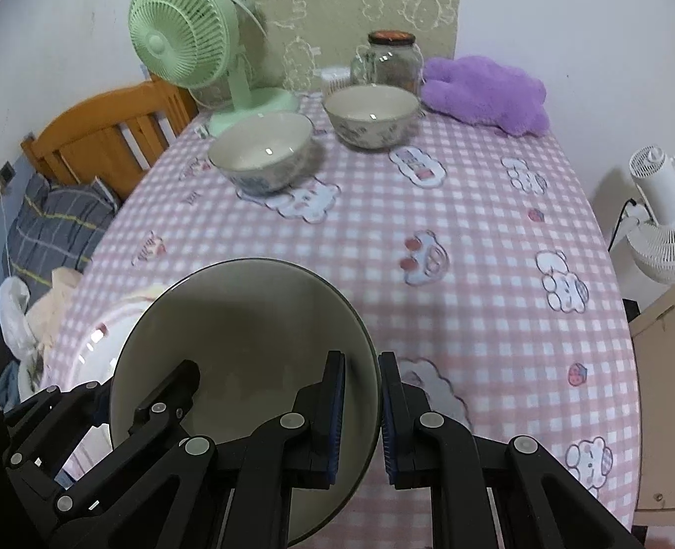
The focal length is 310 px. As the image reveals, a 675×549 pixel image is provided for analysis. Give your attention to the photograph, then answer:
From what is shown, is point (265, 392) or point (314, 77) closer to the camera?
point (265, 392)

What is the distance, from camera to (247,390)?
0.507 feet

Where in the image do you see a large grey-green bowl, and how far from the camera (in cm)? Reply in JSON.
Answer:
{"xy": [242, 341], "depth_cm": 15.1}

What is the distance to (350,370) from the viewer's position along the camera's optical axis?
0.112 meters

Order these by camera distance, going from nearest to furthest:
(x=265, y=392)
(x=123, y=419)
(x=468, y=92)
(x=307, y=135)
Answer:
(x=123, y=419), (x=265, y=392), (x=307, y=135), (x=468, y=92)

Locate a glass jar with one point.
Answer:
(386,63)

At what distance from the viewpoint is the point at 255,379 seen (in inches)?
6.09

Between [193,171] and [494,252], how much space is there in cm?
43.2

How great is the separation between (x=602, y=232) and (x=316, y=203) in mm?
828

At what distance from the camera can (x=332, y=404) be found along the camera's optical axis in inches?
3.40

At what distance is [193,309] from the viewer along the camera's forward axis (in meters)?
0.138

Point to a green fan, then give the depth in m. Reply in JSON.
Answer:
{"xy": [188, 48], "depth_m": 0.285}

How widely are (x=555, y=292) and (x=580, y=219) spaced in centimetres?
14.3

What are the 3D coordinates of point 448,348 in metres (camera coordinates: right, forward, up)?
(0.093, 0.241, -0.063)

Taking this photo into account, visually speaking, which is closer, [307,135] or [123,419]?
[123,419]

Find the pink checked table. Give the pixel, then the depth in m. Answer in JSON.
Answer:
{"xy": [460, 252], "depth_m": 0.293}

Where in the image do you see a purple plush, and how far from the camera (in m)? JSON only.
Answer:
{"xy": [485, 93], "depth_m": 0.379}

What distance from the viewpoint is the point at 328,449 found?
0.070 meters

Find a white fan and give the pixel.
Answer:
(674, 222)

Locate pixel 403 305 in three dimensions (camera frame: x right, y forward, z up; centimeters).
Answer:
(5.9, 26.8, -2.8)

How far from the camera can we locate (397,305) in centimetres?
26.8

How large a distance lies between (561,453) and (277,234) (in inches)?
13.97

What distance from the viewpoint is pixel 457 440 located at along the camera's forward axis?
0.065 m
